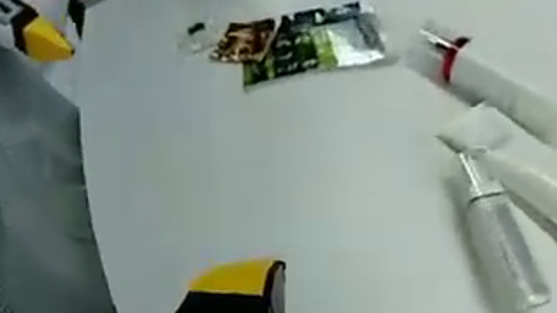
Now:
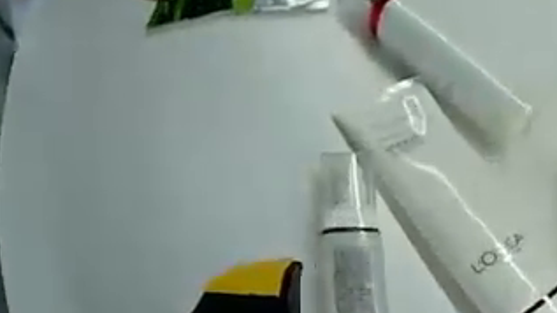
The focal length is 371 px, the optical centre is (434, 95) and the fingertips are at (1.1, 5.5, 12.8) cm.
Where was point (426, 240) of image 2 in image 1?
[527, 201]
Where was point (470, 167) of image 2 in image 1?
[541, 152]
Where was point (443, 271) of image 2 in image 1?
[543, 218]
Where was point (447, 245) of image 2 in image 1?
[542, 201]
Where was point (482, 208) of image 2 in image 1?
[555, 176]
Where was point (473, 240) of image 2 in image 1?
[556, 195]
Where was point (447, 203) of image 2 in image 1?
[534, 176]
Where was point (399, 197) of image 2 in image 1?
[502, 177]
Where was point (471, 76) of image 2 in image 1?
[527, 95]
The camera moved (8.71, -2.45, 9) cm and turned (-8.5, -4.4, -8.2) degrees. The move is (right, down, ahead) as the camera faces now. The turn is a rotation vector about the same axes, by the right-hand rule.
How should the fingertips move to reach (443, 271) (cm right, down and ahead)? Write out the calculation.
Same point in image 1: (543, 218)
Lens distortion: noticeable, but triangulation still works here
Without the rotation = (543, 218) rotated by (8.5, 4.4, 8.2) degrees = (555, 177)
Shift in x = 555 - 443 = 112 px
Pixels from centre = 555 - 434 = 121 px
Depth = (focal length * move right - pixels from centre * move ahead) / shift = (371 * 8.71 - 121 * 9) / 112 = (3231.41 - 1089) / 112 = 2142.41 / 112 = 19.1 cm
Right of the camera ≈ 0.5 cm
Down from the camera ≈ 9.8 cm
Offset = (right, down, depth) - fingertips = (0.5, 9.8, 19.1) - (1.1, 5.5, 12.8) = (-0.6, 4.3, 6.3) cm
Is that point where the fingertips would close? no
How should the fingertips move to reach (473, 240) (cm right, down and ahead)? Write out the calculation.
Same point in image 1: (556, 195)
Lens distortion: too large to triangulate
Depth by eye ≈ 16.9 cm
Right of the camera ≈ 1.9 cm
Down from the camera ≈ 7.0 cm
Offset = (right, down, depth) - fingertips = (1.9, 7.0, 16.9) - (1.1, 5.5, 12.8) = (0.8, 1.5, 4.1) cm
Is that point where the fingertips would close? no
